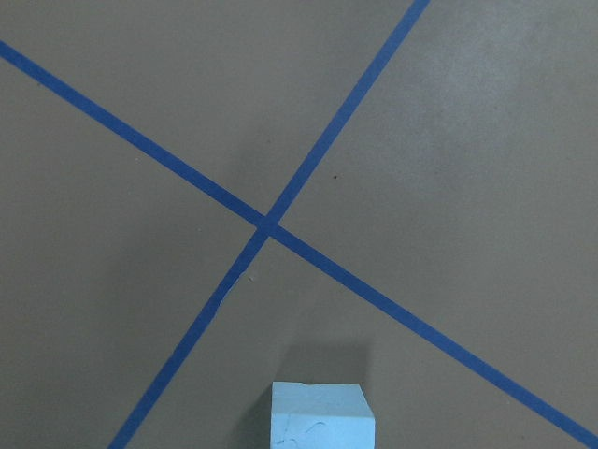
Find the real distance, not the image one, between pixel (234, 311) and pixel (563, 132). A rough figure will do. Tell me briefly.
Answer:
Estimated: 274 millimetres.
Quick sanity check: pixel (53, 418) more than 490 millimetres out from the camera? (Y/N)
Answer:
N
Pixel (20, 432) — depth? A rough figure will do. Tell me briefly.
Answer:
Roughly 300 millimetres.
